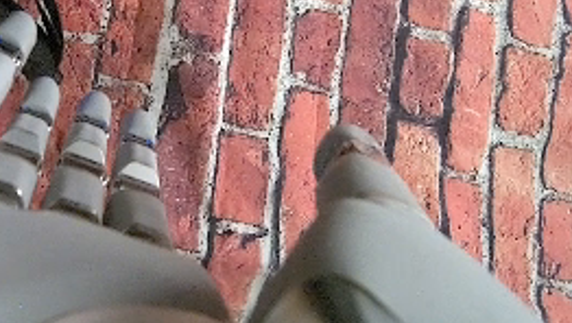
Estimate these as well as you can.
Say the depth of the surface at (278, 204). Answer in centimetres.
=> 53.6 cm
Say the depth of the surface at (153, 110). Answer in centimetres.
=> 48.5 cm
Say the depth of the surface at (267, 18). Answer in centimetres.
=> 54.6 cm
